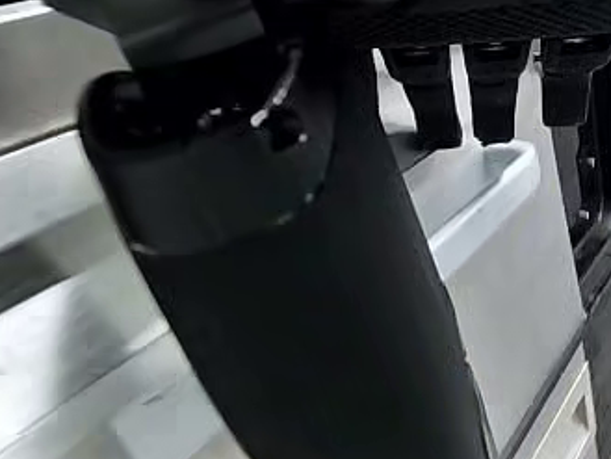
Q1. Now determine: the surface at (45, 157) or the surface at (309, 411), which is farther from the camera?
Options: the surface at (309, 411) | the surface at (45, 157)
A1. the surface at (45, 157)

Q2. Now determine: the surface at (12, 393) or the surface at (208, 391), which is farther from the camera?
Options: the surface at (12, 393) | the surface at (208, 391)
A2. the surface at (12, 393)

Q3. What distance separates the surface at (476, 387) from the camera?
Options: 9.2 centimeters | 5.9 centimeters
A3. 9.2 centimeters

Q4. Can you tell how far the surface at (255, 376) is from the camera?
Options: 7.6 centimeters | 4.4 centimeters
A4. 7.6 centimeters

